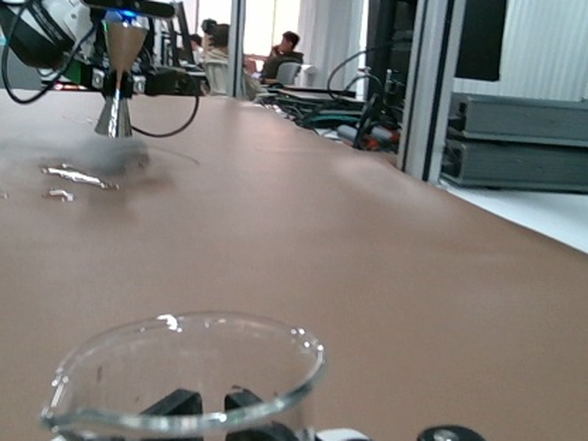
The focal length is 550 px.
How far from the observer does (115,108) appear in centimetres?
62.5

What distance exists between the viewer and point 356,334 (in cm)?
30.4

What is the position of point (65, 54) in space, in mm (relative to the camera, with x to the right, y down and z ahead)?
(-272, -198, 625)

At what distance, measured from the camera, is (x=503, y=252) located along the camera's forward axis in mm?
464

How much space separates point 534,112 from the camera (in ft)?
2.409

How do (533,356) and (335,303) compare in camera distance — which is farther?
(335,303)

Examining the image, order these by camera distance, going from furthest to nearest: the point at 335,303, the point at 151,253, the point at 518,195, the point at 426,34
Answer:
the point at 518,195, the point at 426,34, the point at 151,253, the point at 335,303

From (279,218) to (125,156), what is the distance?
12.23 inches

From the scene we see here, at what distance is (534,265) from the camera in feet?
1.444

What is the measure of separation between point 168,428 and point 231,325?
0.054 m

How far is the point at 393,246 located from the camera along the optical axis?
0.450m

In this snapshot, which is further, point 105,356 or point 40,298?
point 40,298

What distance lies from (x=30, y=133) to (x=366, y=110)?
22.25 inches

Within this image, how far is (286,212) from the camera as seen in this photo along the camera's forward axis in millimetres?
522

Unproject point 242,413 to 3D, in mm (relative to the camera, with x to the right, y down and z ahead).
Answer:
(-10, 38, 107)

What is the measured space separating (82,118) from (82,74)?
44.9 centimetres

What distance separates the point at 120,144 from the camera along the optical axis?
78.9cm

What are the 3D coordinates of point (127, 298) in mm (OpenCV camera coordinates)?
(-97, 46, 316)

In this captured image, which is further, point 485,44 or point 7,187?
point 485,44

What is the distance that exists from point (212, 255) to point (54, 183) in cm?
25.4

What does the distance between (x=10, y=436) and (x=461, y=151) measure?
0.658 meters

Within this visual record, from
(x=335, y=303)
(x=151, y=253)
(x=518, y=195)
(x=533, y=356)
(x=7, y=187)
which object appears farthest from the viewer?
(x=518, y=195)

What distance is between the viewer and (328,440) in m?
0.125
